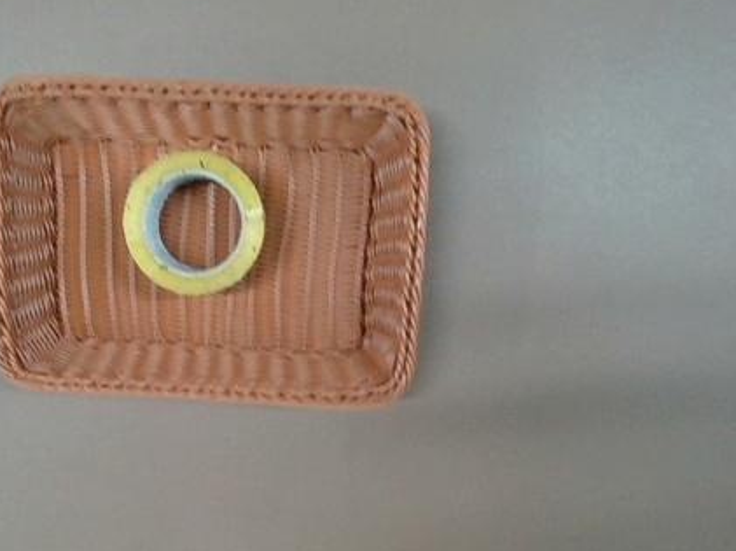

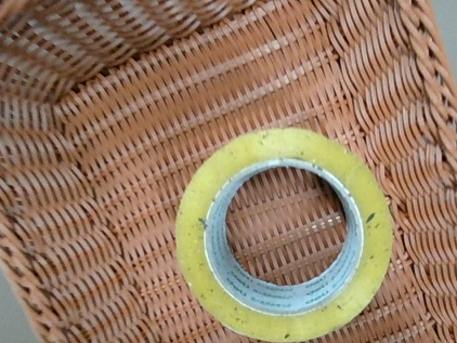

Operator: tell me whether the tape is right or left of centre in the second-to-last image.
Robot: Left
